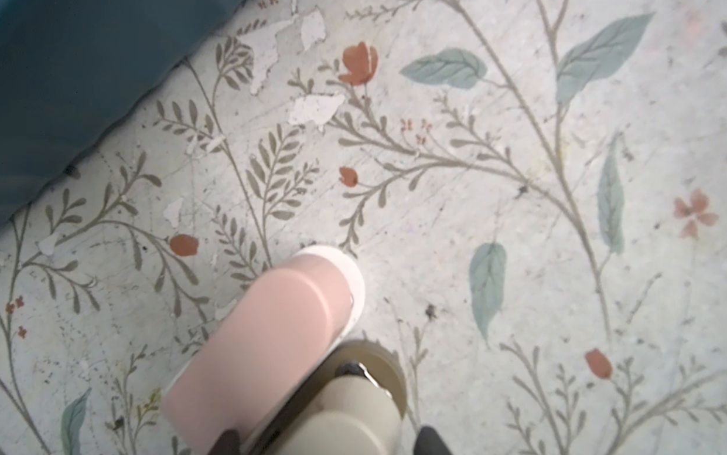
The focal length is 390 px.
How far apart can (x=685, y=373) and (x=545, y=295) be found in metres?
0.04

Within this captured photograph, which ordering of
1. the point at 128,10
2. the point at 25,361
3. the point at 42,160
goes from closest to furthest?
1. the point at 128,10
2. the point at 42,160
3. the point at 25,361

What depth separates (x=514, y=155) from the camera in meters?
0.12

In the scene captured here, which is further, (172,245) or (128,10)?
(172,245)

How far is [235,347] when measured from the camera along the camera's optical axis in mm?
90

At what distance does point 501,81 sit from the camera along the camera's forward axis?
0.12 m

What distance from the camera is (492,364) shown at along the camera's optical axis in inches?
4.74

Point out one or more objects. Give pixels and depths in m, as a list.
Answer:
- stapler [281, 355]: 0.088 m

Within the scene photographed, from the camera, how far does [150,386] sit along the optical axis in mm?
132

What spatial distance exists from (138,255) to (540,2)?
14.7 cm

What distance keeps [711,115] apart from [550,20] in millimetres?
48

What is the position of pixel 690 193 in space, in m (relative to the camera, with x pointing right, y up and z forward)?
(0.087, 0.009, 0.115)

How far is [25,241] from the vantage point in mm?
137

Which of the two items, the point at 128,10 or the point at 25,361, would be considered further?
the point at 25,361

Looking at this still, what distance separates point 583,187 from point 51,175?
0.17 metres

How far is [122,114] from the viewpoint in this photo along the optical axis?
4.91 inches

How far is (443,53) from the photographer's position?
0.12m

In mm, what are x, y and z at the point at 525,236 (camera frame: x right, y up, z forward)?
(46, -2, 119)
